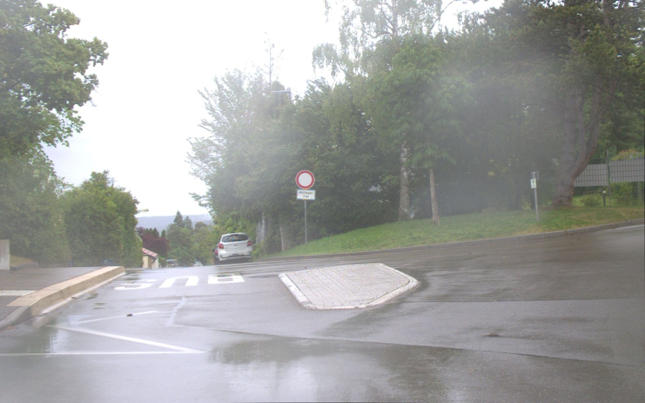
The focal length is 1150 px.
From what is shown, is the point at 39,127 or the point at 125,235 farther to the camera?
the point at 125,235

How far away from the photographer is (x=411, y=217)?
122ft

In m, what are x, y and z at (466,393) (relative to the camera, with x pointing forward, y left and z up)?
(8.30, -1.06, -1.41)

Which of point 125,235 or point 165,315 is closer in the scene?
point 165,315

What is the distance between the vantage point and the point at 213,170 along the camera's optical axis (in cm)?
6386

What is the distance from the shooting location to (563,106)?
3501cm

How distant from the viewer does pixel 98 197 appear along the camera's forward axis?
48876mm

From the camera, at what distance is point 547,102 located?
3579cm

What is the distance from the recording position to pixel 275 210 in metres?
45.6

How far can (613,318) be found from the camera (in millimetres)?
11939

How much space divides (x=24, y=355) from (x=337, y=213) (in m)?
29.1

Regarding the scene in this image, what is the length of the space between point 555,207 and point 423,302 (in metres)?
22.6

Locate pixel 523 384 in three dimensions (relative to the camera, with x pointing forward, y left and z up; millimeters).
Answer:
(8645, -1528, -1395)

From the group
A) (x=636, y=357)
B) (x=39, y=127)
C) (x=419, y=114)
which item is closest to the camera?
(x=636, y=357)

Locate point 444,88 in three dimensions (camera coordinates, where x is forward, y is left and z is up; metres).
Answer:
(32.27, -3.47, 3.04)

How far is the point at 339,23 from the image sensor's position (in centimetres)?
3667

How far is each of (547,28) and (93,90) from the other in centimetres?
1401

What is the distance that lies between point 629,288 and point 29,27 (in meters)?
18.7

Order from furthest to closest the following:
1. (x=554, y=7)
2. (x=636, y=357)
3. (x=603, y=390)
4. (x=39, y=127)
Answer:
(x=554, y=7), (x=39, y=127), (x=636, y=357), (x=603, y=390)

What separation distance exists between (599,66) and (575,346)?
868 inches

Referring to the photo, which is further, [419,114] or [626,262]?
[419,114]

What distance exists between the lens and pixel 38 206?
27473 millimetres

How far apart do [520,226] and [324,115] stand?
11717 millimetres
